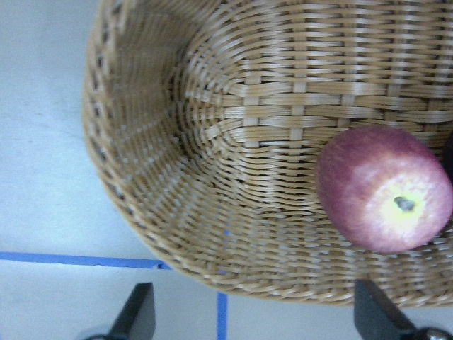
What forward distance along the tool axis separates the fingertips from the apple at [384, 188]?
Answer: About 2.7 cm.
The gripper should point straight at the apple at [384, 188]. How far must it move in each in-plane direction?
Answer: 7.5 cm to the right and 4.5 cm up, roughly.
